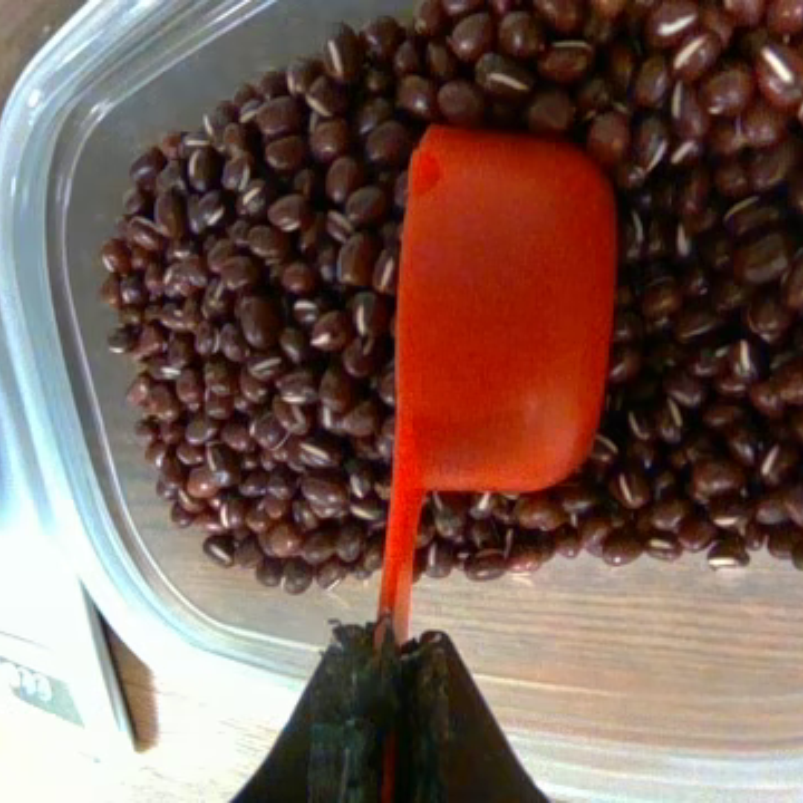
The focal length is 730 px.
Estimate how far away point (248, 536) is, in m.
0.15
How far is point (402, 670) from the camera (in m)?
0.08
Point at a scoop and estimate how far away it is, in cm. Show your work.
Location: (509, 221)
Endpoints: (397, 382), (602, 398)
Size in pixels = √((602 - 397)² + (398 - 382)²) = 206 px
Actual size ≈ 2.8 cm
Distance = focal length · actual size / size in pixels = 730 · 2.8 / 206 = 9.9 cm
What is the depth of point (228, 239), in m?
0.13
